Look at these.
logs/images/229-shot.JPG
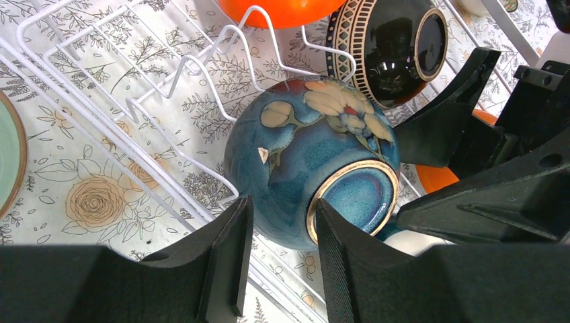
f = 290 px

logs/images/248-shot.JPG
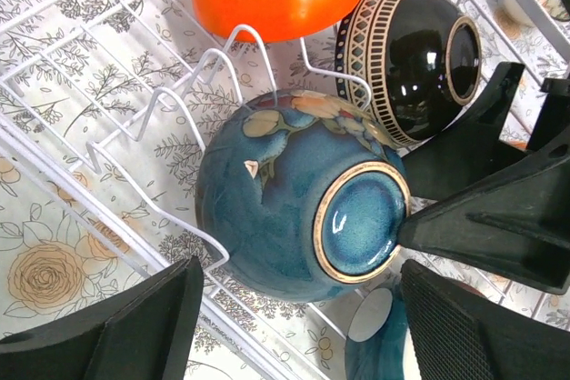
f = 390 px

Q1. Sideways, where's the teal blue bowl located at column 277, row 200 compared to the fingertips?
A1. 1.0 centimeters left

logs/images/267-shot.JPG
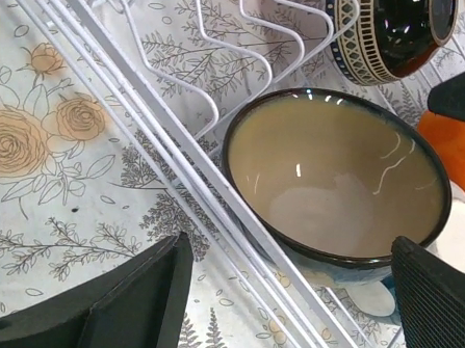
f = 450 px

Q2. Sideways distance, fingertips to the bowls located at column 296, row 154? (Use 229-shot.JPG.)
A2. 0.8 centimeters right

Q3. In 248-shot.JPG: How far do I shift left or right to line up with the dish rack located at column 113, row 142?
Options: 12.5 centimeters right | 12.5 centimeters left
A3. 12.5 centimeters left

